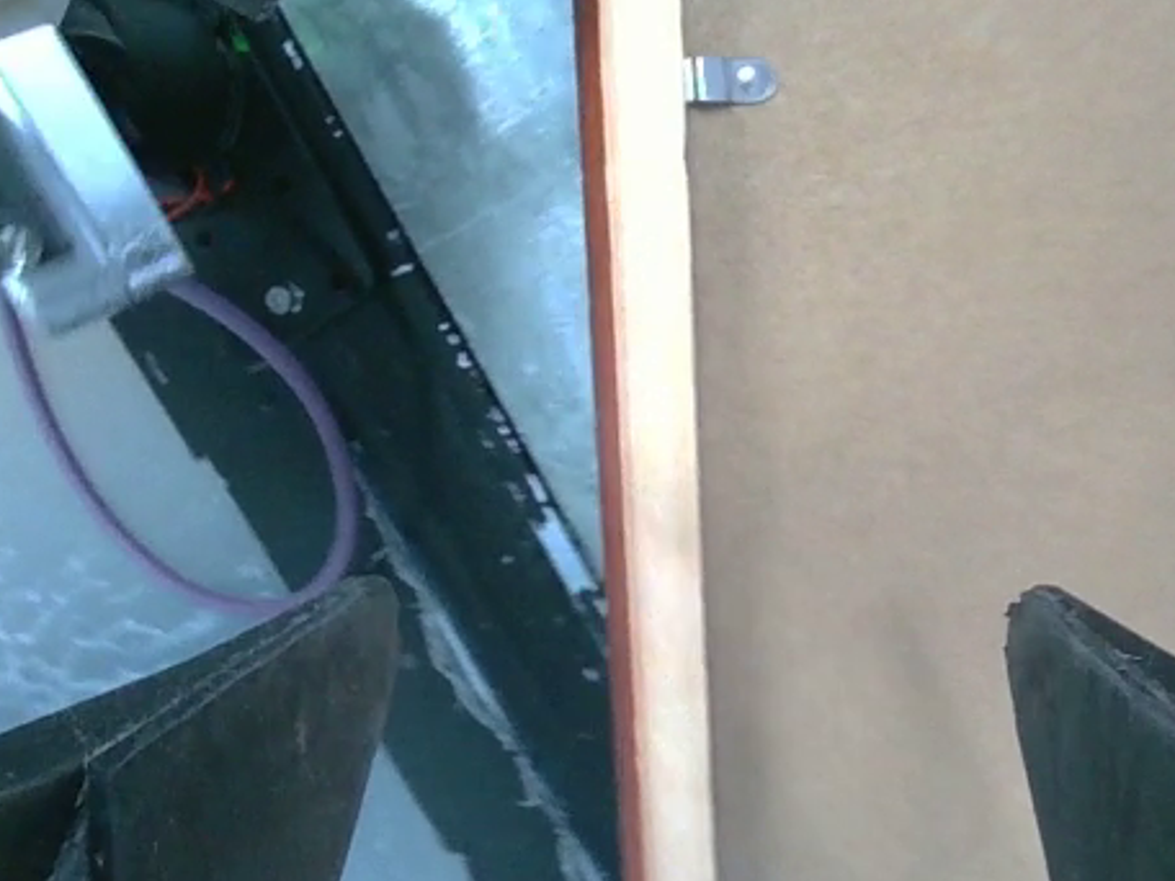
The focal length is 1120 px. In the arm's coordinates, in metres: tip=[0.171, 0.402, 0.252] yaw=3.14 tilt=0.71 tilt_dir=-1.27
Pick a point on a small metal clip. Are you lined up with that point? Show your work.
Small metal clip: at (727, 81)
Spot straight below the gripper: (812, 486)
Offset right in the picture: about -0.014 m
Offset up in the picture: about 0.076 m
Picture right, in the arm's axes = (cos(yaw), sin(yaw)) = (cos(3.14), sin(3.14)) = (-1.000, 0.002)
Picture up, in the arm's axes = (-sin(yaw), cos(yaw)) = (-0.002, -1.000)
Move = offset right * picture right + offset up * picture up = -0.014 * (-1.000, 0.002) + 0.076 * (-0.002, -1.000) = (0.014, -0.076) m
New position = tip + move = (0.171, 0.402) + (0.014, -0.076) = (0.185, 0.326) m
Length of the move = sqrt(0.014^2 + (-0.076)^2) = 0.077 m
Lined up (within 0.02 m)? 0.077 >= 0.02, so no
